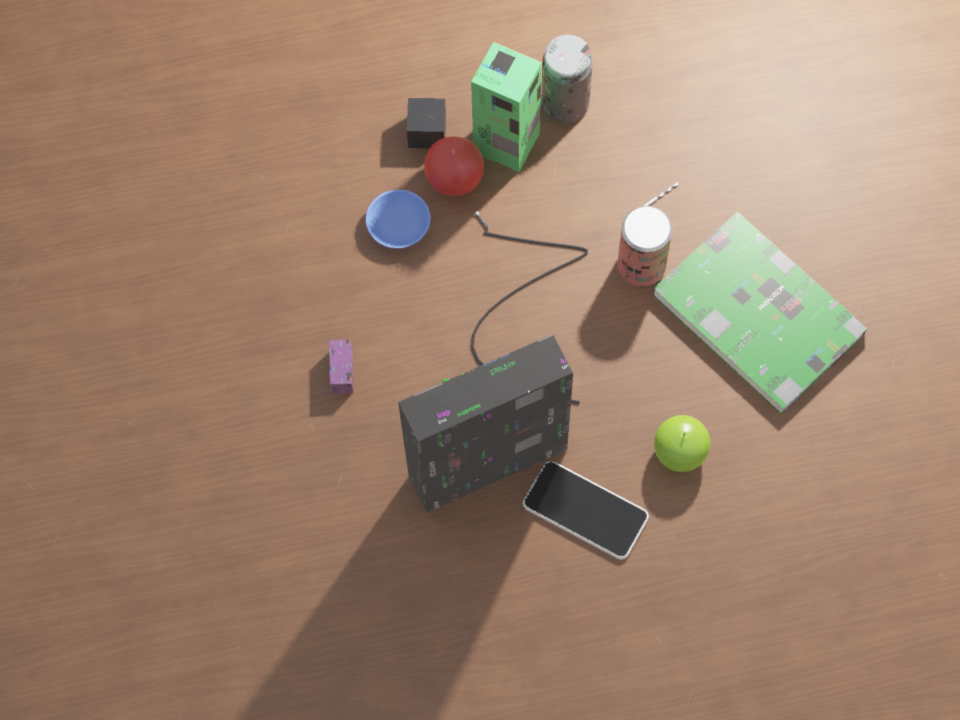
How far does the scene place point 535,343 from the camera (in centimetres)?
248.2

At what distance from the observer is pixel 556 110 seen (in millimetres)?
2869

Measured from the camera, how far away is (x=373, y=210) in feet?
9.33

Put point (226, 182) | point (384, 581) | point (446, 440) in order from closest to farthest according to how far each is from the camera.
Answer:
point (446, 440), point (384, 581), point (226, 182)

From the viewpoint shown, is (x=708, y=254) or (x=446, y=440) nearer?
(x=446, y=440)

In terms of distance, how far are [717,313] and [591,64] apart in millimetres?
375

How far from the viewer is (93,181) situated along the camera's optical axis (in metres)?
2.88

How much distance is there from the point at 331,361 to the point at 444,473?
0.843 ft

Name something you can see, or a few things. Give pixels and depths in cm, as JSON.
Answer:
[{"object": "book", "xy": [759, 312], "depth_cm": 277.2}]

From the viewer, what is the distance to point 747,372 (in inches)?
107.92

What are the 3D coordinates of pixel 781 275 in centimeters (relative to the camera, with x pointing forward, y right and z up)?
(279.1, 40.3, 11.3)

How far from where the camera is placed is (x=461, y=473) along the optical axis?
8.592ft

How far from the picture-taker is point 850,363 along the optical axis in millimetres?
2769

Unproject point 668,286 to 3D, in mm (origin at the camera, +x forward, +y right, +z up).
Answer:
(2787, 252, 98)

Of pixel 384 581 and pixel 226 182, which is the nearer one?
pixel 384 581

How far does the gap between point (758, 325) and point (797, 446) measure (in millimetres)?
169

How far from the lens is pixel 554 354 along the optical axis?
2.48m

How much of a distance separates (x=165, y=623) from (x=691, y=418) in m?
0.72
